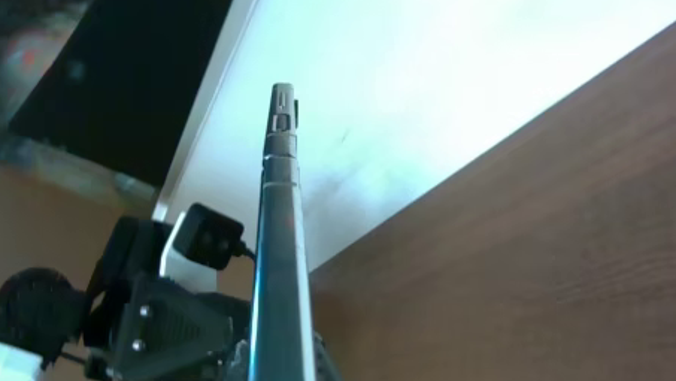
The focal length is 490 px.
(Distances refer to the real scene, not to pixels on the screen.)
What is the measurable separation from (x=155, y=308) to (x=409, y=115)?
0.451m

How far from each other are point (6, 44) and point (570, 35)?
9.535ft

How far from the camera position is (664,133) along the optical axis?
17.51 inches

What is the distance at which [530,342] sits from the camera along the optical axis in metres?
0.478

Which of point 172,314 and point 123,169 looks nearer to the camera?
point 172,314

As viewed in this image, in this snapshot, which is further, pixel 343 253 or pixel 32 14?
pixel 32 14

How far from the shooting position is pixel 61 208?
1.028 m

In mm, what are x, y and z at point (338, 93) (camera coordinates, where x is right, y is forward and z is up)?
(-2, 643, 128)

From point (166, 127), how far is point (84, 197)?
0.822 ft

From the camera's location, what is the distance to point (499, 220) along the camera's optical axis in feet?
1.950

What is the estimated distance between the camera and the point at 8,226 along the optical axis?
0.958 metres

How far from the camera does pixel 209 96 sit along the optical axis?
2.292ft

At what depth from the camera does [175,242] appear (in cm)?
36.3

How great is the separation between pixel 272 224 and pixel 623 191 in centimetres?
44.4

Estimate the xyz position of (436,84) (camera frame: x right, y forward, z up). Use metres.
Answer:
(0.117, 0.602, 0.129)

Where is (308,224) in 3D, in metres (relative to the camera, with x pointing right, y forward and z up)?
(-0.062, 0.955, -0.068)

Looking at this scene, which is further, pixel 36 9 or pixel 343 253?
pixel 36 9

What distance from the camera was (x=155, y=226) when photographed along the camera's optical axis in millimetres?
424

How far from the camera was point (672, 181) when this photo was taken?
420 mm

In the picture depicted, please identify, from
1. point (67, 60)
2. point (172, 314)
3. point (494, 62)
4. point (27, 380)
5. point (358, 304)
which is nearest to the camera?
point (172, 314)

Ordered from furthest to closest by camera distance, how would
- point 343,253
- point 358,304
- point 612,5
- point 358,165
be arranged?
point 343,253 → point 358,304 → point 358,165 → point 612,5

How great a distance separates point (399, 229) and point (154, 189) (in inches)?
22.98

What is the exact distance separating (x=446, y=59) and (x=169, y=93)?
83.2 centimetres
